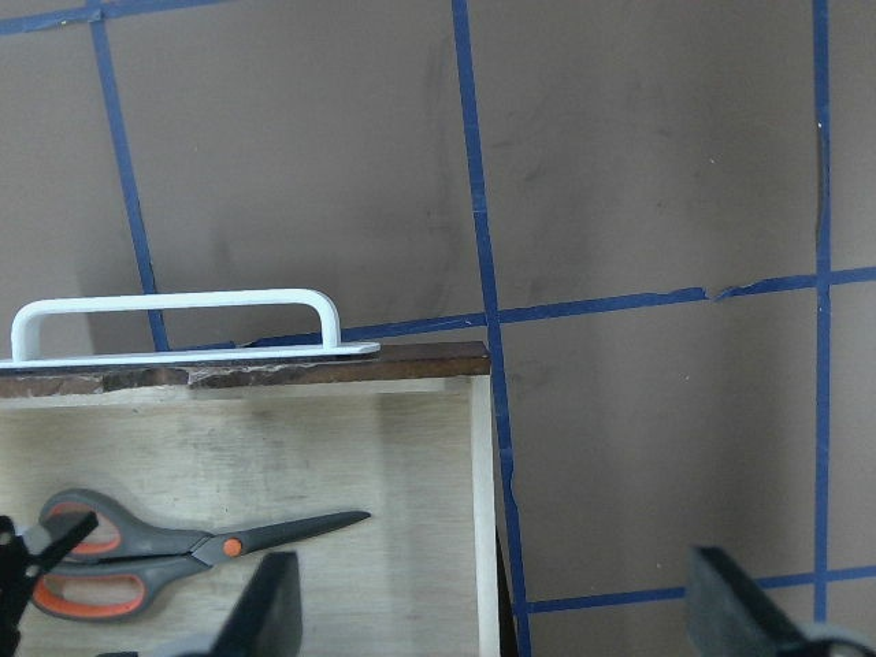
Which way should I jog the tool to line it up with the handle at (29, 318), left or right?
Pretty sure it's left.
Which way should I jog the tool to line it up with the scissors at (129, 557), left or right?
Pretty sure it's left.
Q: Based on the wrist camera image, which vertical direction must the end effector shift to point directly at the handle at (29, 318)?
Up, toward the handle at (29, 318).
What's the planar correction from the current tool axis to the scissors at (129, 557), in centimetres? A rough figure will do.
It's 19cm to the left and 9cm down.
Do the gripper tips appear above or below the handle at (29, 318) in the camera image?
The gripper tips appear below the handle at (29, 318) in the camera image.
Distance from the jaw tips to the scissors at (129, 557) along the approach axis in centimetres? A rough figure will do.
I'd say 19cm.
